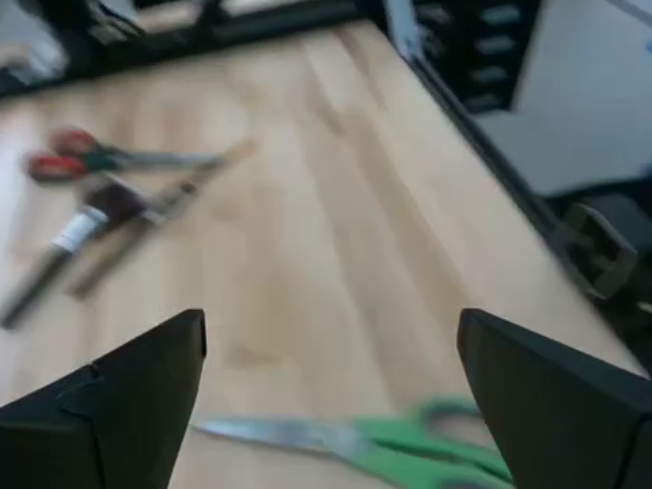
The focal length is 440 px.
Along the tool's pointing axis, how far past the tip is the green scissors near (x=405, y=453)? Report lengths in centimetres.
8.4 centimetres
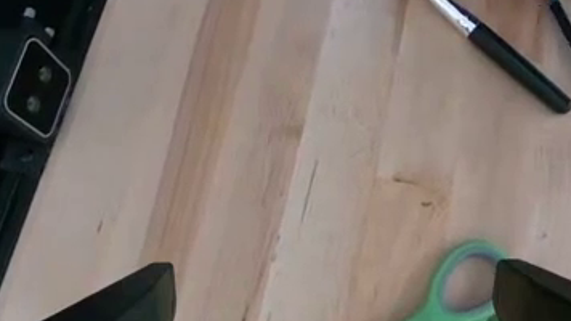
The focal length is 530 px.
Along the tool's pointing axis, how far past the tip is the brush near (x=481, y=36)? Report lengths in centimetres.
22.7 centimetres
